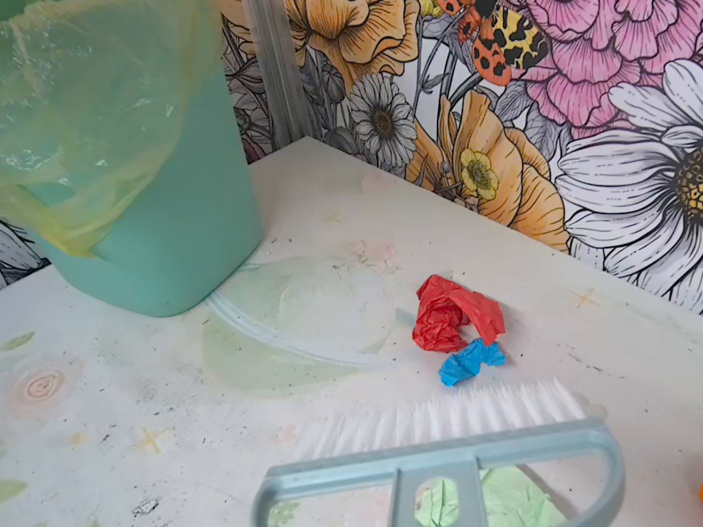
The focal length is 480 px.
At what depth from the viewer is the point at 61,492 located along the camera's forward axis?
1.341 feet

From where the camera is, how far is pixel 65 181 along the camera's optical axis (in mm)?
379

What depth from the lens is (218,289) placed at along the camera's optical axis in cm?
56.9

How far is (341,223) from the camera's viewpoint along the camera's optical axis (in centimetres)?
63.1

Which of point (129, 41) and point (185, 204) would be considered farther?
point (185, 204)

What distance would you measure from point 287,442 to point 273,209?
342mm

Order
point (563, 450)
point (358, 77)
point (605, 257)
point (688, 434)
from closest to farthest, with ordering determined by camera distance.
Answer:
point (563, 450) < point (688, 434) < point (605, 257) < point (358, 77)

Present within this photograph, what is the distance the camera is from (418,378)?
16.91 inches

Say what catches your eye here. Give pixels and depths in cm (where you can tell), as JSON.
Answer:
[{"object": "hand brush", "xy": [435, 460], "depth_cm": 11.6}, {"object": "clear round plastic disc", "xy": [301, 319]}, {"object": "pale green scrap", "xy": [516, 504], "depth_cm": 30.8}, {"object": "green bin", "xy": [154, 209], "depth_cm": 47.4}]

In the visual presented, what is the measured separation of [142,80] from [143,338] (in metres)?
0.248

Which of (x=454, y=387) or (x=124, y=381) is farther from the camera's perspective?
(x=124, y=381)

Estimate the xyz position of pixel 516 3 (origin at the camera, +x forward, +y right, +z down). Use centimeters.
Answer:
(46.7, 16.0, -23.0)

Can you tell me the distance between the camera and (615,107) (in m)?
0.429

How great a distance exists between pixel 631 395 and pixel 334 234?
38.1 cm

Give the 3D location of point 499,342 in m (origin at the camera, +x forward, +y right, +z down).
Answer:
(0.443, 0.145, 0.073)

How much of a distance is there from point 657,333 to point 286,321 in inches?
14.71

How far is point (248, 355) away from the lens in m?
0.487

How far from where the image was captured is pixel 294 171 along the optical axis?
747 mm
